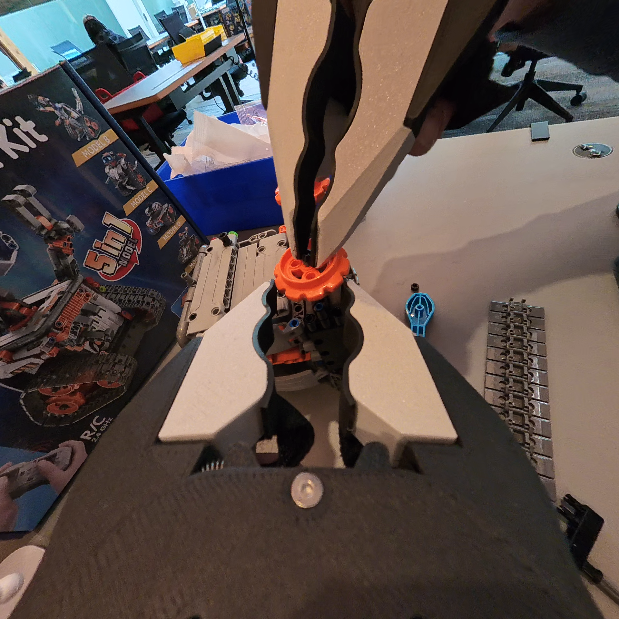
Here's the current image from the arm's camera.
Q: How far off is the point at (476,250) from whoever took this picture? In inches, please.
A: Around 10.9 in.
Q: Please tell me the depth of the point at (594,427) as seen from the camera. In inches, please.
A: I'd say 6.7 in.
Q: Can you tell how far the point at (16,399) is from the camera? In inches, please.
A: Approximately 8.0 in.
Q: Give me the depth of the point at (269,70). In inches, please.
A: Somewhere near 4.1 in.
Q: What's the distance from my viewpoint to the point at (473,243)? In inches, please.
A: Somewhere near 11.1 in.
